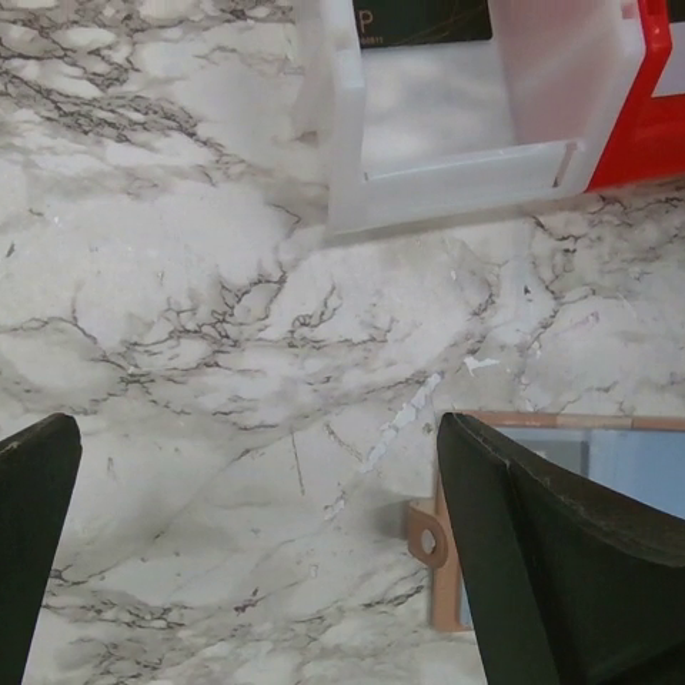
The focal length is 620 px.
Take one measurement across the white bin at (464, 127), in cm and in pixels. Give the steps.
Physical span ≈ 13.3 cm
Edge pixels: (294, 116), (617, 116)
Apparent span = 617 - 294 = 323 px
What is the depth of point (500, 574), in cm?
11.0
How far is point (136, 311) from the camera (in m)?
0.274
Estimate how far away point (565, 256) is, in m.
0.308
